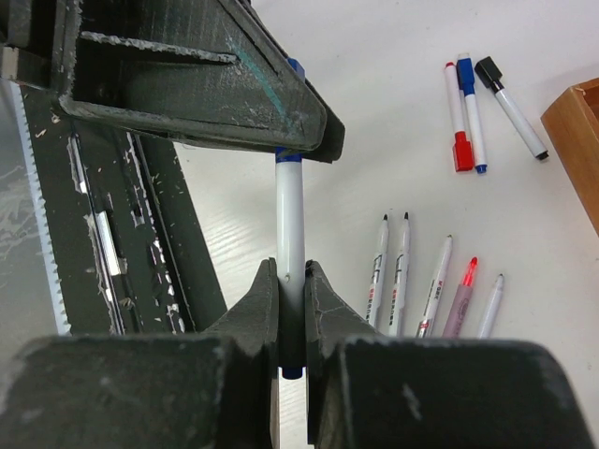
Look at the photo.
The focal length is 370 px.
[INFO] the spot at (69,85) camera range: 11.2 cm
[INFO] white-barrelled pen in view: yes
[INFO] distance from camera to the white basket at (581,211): not in frame
